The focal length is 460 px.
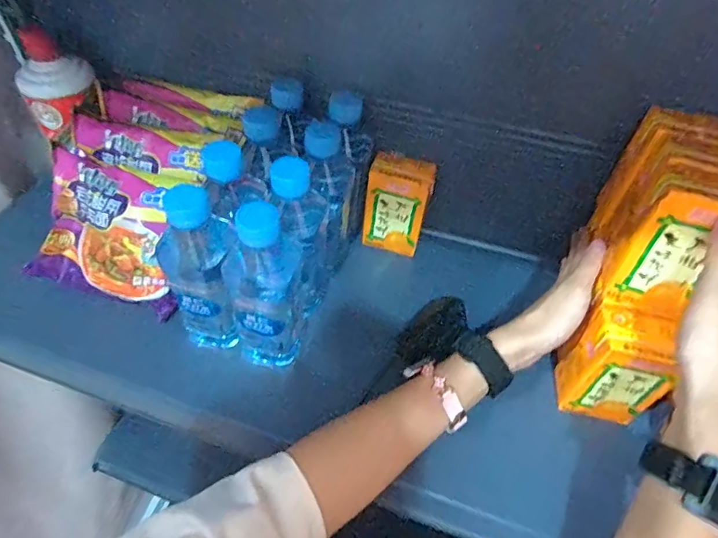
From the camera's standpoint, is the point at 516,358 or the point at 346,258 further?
the point at 346,258

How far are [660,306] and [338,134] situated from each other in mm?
319

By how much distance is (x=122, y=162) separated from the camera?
19.05 inches

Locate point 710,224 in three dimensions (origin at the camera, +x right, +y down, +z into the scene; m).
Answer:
(0.242, -0.031, 0.321)

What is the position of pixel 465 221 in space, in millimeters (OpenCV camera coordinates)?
(128, -57, 557)

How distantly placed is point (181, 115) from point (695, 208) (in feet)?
1.61

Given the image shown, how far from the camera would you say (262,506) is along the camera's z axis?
297 millimetres

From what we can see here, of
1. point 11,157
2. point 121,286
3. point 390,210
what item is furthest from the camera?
point 11,157

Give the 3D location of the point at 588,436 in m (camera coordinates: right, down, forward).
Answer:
(0.205, 0.151, 0.415)

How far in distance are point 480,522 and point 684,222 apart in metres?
0.28

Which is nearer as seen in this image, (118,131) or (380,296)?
(118,131)

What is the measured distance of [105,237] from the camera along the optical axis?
449 millimetres

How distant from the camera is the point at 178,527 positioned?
11.54 inches

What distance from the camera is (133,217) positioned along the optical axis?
0.44m

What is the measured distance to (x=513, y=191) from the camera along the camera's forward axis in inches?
21.25

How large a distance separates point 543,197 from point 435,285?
162mm

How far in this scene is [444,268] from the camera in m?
0.57

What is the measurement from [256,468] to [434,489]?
165 mm

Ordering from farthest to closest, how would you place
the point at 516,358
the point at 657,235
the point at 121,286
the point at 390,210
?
the point at 390,210 → the point at 121,286 → the point at 516,358 → the point at 657,235

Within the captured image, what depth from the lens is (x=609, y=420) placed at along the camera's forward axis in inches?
16.59

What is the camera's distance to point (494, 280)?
1.855 ft

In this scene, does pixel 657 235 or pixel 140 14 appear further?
pixel 140 14

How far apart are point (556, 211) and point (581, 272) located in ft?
0.53
